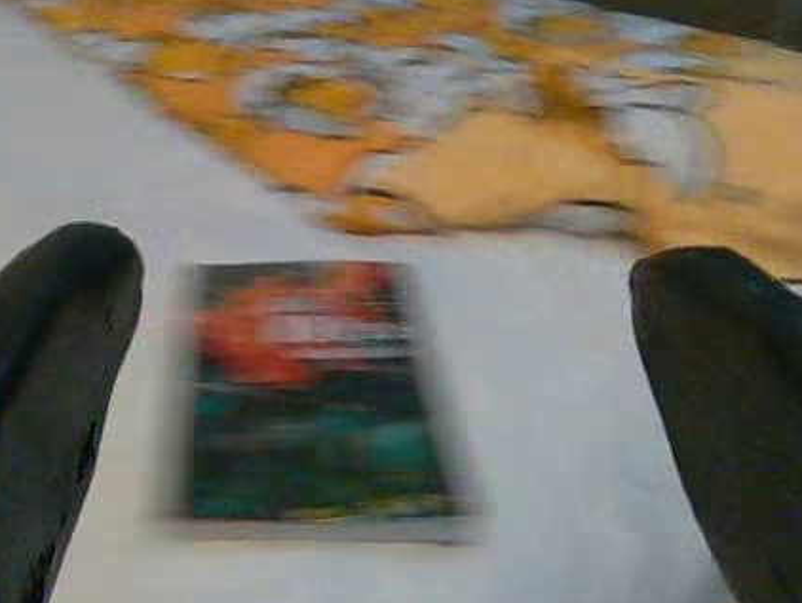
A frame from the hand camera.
1. Quick check: width of the book?
Approx. 131 mm
2. Distance of the yellow-orange blanket from the lens?
Approx. 786 mm
3. How far is the yellow-orange blanket seen at column 415, row 97 located from the book seen at column 318, row 436?
Approx. 469 mm
4. Find the distance between the book and the camera.
Approx. 383 mm
